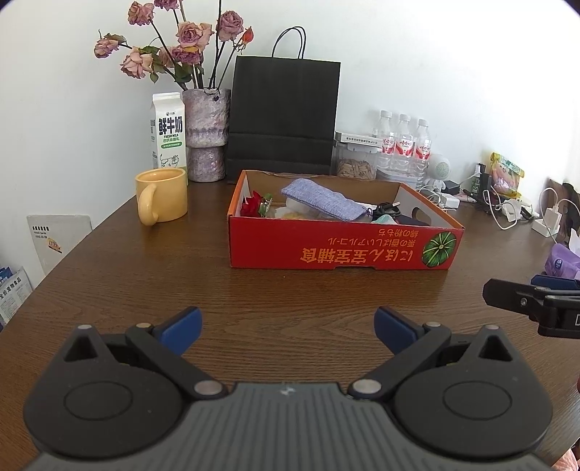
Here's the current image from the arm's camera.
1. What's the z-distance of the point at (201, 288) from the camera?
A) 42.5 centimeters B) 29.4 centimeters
B
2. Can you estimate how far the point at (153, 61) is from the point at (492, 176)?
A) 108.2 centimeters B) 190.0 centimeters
A
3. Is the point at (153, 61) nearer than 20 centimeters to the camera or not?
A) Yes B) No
B
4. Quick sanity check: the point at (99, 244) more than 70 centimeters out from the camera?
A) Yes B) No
B
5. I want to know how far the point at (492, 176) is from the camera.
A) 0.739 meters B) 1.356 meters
A
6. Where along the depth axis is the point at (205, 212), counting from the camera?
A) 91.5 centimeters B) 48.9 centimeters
B
